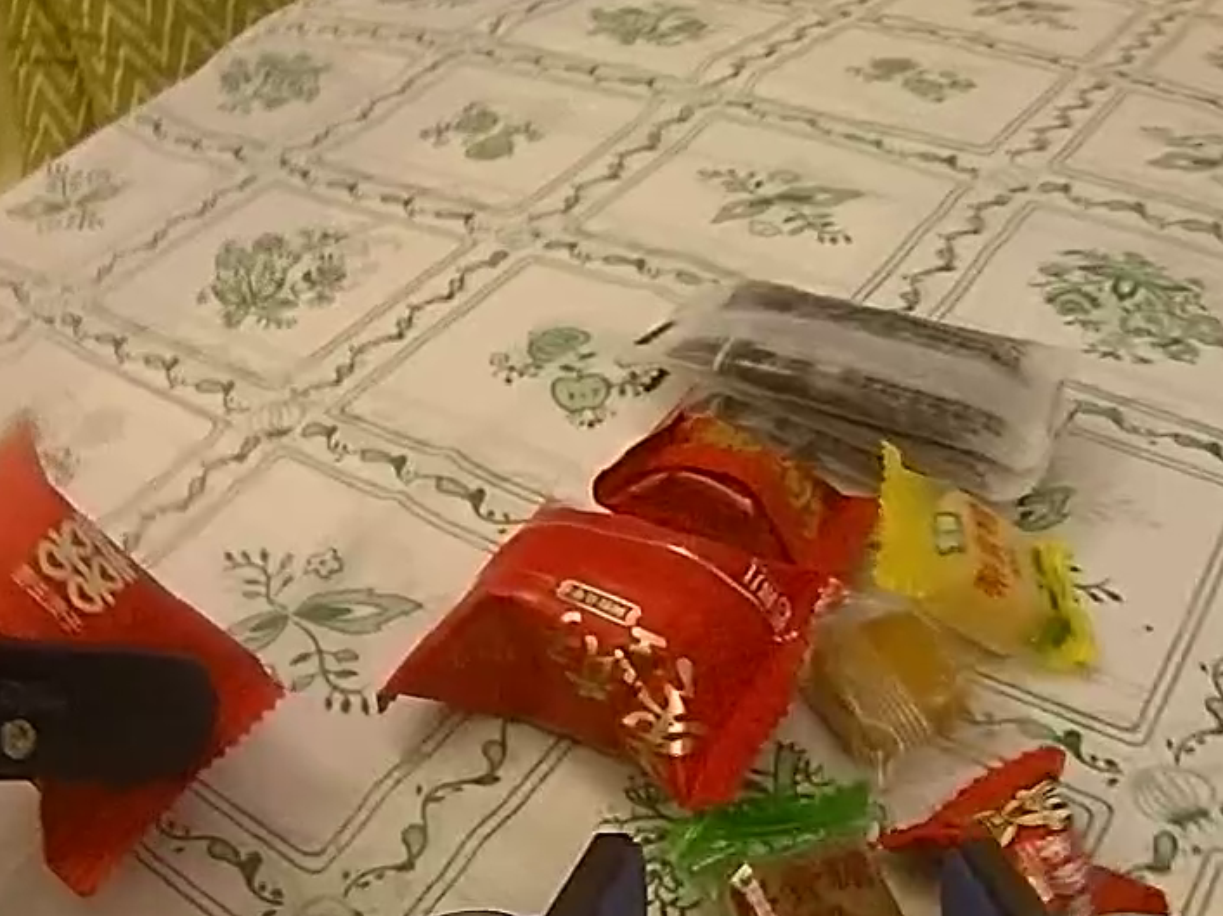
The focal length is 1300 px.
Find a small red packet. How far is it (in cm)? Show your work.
Position in the image: (605, 629)
Opposite edges: (468, 591), (790, 702)
Apparent size = sqrt((790 - 468)**2 + (702 - 591)**2) = 341 px
Actual size ~ 5.2 cm
Depth = focal length * actual size / apparent size = 1300 * 5.2 / 341 = 19.8 cm
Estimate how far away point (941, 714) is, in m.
0.204
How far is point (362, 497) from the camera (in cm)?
25.2
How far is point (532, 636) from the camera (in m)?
0.193
